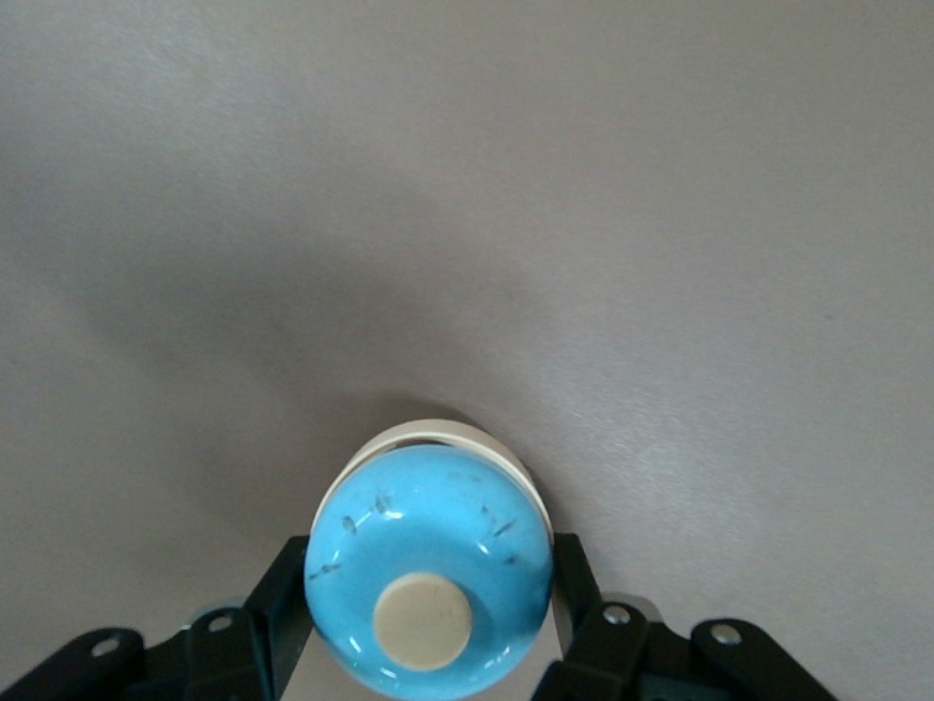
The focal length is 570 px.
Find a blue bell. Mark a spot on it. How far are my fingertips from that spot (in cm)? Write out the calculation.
Where the fingertips would meet: at (433, 558), depth ≈ 16.4 cm
Blue bell: at (429, 576), depth ≈ 11.3 cm
Forward = object depth − fingertip depth = 11.3 − 16.4 = -5.1 cm
Right of the fingertips ≈ 0.3 cm
Down from the fingertips ≈ -1.5 cm
Distance = √(forward² + right² + down²) = √((-5.1)² + 0.3² + (-1.5)²) = 5.3 cm
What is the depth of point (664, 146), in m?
0.17
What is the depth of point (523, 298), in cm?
16.6
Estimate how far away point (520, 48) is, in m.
0.16
